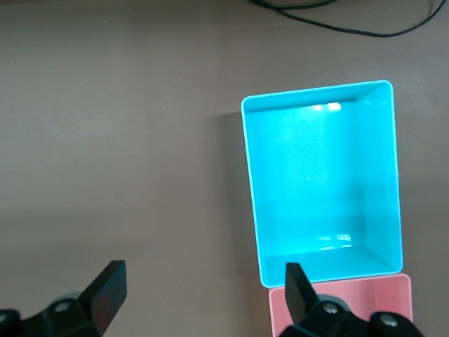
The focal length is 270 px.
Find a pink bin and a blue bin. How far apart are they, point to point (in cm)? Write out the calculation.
Pink bin: at (367, 295), depth ≈ 55.2 cm
Blue bin: at (321, 143), depth ≈ 52.6 cm
Offset across the image ≈ 32.6 cm
Depth offset = 55.2 - 52.6 = 2.6 cm
Straight-line distance = sqrt(offset across the image^2 + depth offset^2) = sqrt(32.6^2 + 2.6^2) = 32.7 cm
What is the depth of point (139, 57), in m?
0.522
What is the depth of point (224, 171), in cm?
54.1
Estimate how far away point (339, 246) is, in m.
0.537
